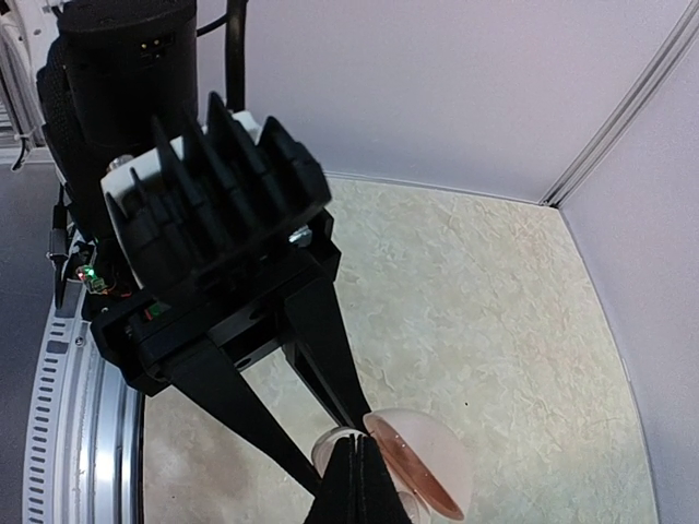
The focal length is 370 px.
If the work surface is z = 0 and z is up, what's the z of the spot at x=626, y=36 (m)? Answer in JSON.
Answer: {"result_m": 0.366}
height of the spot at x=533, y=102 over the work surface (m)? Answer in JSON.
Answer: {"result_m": 0.182}
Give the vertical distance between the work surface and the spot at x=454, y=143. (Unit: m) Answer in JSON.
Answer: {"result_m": 0.062}
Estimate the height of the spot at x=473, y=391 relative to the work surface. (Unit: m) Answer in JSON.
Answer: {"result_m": 0.000}
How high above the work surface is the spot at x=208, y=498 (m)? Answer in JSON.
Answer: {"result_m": 0.000}
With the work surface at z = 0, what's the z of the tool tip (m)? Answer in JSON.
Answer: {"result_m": 0.284}
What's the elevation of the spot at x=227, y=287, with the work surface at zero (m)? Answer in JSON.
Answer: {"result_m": 0.276}
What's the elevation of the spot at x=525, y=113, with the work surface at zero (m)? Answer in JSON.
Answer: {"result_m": 0.157}
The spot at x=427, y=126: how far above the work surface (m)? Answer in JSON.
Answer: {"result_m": 0.083}
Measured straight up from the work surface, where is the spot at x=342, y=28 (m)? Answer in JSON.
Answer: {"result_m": 0.216}
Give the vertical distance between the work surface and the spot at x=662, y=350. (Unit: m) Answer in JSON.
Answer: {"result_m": 0.074}
